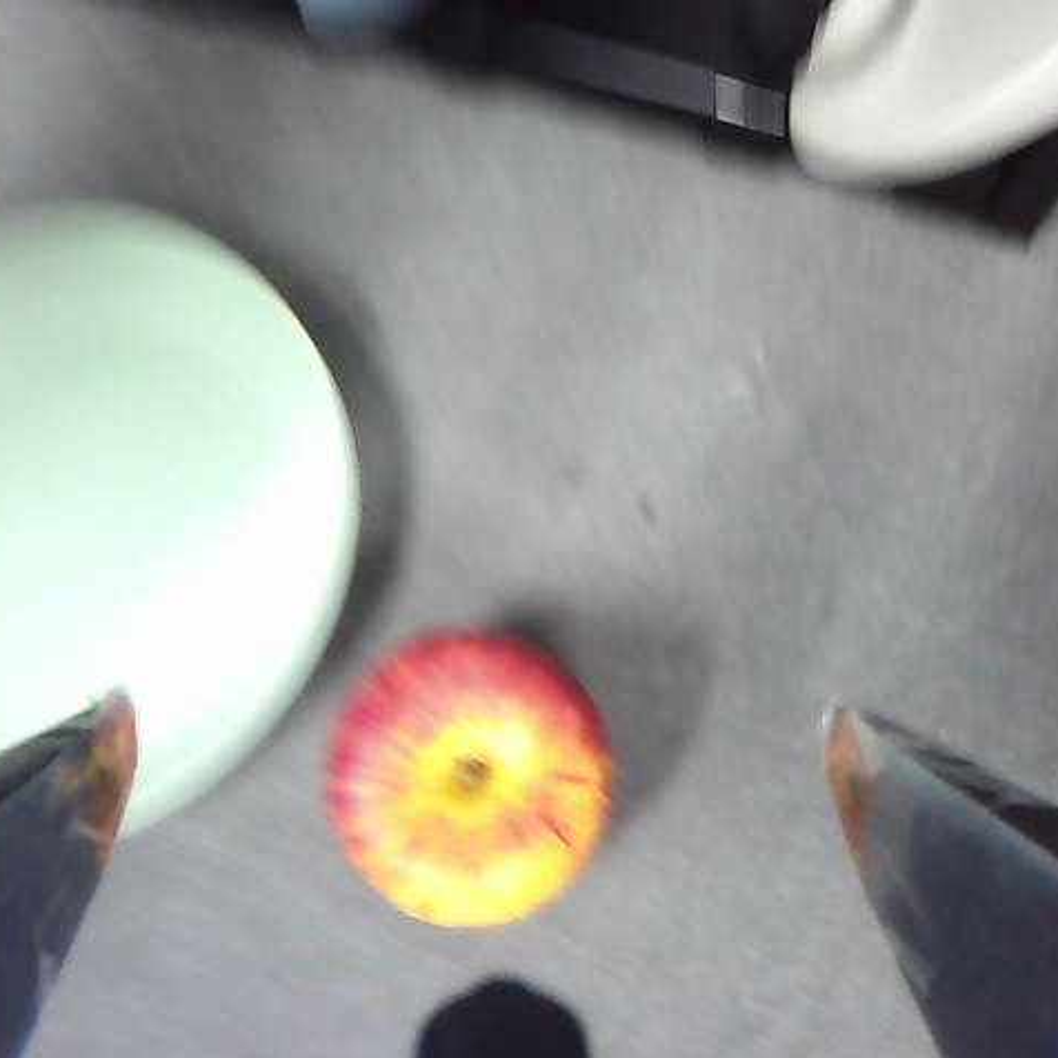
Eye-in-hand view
To fit around the apple at column 472, row 754, the fingers should spread seven centimetres.
The nearer to the camera, of the green plate at column 61, row 456 and the apple at column 472, row 754, is the apple.
